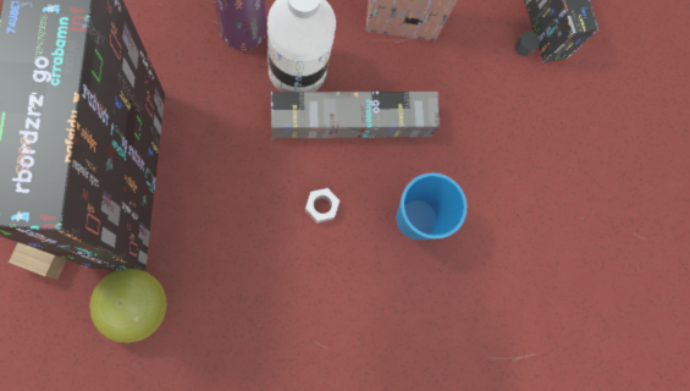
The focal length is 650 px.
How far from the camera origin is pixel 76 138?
1.394 feet

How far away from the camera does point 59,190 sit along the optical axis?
41.0 centimetres

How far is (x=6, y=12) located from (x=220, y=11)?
0.264 m

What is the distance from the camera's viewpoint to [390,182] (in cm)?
72.9

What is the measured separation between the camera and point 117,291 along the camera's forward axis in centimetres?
60.8

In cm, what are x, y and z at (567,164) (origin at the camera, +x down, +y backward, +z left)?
(-3.5, -75.6, -25.5)

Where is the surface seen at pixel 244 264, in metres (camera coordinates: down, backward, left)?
(0.074, -0.692, 0.108)

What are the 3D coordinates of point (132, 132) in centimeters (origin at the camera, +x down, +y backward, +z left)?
(-5.7, -58.0, 19.2)

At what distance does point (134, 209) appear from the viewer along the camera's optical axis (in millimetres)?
610

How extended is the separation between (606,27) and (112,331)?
65.8 centimetres

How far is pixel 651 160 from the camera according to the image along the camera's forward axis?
2.522 feet

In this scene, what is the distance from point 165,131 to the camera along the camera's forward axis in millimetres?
713

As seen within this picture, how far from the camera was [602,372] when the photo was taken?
710mm

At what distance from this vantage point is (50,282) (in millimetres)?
666
